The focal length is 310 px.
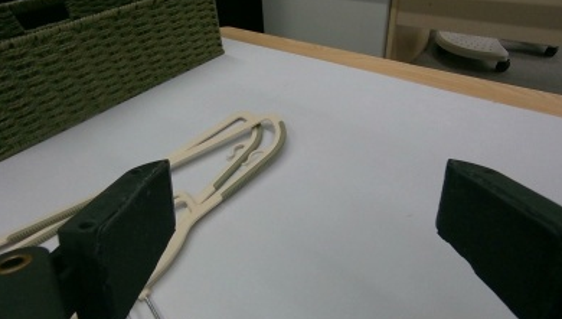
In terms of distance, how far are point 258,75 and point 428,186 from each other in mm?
305

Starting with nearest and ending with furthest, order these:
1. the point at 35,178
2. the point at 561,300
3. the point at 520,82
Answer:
1. the point at 561,300
2. the point at 35,178
3. the point at 520,82

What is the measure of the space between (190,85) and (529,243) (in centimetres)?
47.4

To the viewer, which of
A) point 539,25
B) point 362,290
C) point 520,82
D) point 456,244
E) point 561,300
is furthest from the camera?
point 520,82

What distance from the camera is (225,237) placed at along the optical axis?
0.858 ft

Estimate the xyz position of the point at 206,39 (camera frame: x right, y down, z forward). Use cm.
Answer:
(-12.6, -20.3, 52.6)

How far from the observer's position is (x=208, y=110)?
1.372 ft

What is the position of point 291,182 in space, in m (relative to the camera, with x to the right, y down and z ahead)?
(0.010, 0.022, 0.303)

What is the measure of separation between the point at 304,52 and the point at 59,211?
0.456 m

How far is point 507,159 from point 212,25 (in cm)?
46.1

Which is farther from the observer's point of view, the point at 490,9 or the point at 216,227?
the point at 490,9

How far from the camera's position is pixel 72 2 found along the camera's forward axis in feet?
1.863

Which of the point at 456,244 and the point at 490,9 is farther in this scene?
the point at 490,9

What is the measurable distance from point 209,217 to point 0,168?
0.923 feet

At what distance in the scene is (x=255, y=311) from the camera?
0.213m

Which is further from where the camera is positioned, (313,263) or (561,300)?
(313,263)

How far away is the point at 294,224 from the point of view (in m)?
0.265

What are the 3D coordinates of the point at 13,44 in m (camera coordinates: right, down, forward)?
(-0.296, -0.128, 0.339)

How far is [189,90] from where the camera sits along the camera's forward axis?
469mm

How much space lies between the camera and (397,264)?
0.229 m

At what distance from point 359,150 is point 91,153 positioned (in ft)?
1.016

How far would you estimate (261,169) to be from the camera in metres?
0.320

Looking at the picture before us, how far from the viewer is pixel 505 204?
0.241 ft
